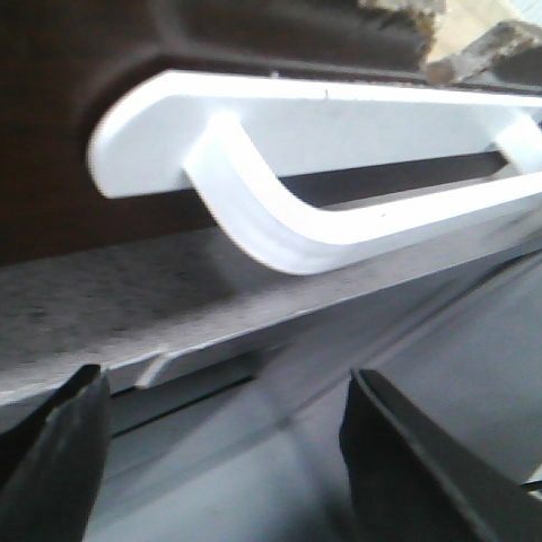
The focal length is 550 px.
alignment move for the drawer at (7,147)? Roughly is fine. left by 3 cm and up by 6 cm
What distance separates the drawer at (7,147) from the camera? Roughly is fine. 9 cm
